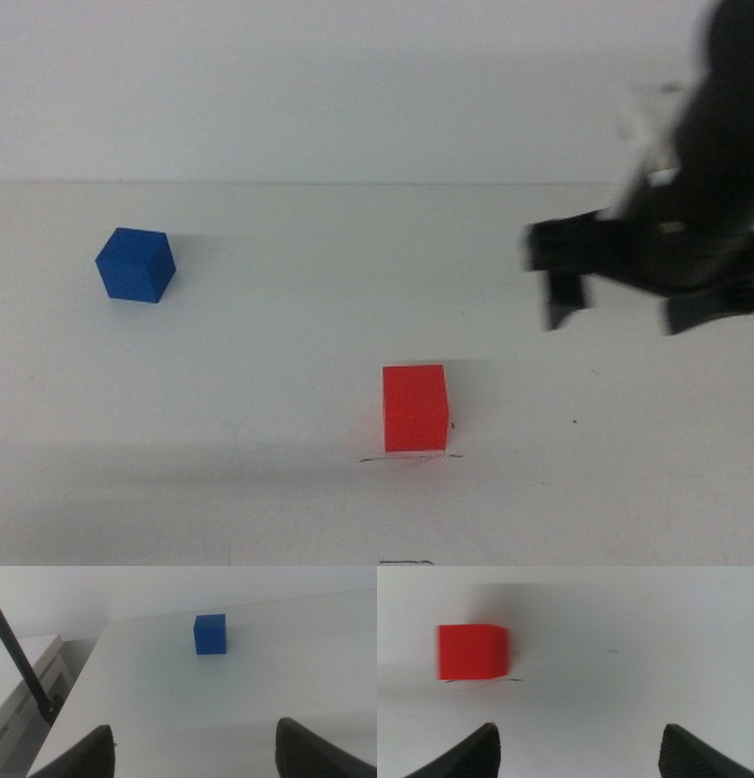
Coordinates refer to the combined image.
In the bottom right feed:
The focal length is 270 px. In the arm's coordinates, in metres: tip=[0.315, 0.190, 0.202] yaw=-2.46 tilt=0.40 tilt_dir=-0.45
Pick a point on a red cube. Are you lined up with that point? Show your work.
Red cube: pixel (473, 651)
Where the gripper would land: (599, 702)
Error right in the image ≈ -0.107 m
Error up in the image ≈ 0.049 m
Image right, in the arm's axes = (cos(yaw), sin(yaw)) = (cos(-2.46), sin(-2.46)) = (-0.777, -0.630)
Image up, in the arm's axes = (-sin(yaw), cos(yaw)) = (0.630, -0.777)
Move = error right × image right + error up × image up = -0.107 × (-0.777, -0.630) + 0.049 × (0.630, -0.777) = (0.114, 0.029) m
New position = tip + move = (0.315, 0.190) + (0.114, 0.029) = (0.429, 0.219) m
Length of the move = √(0.114² + 0.029²) = 0.118 m
Lined up (within 0.02 m)? 0.118 ≥ 0.02, so no
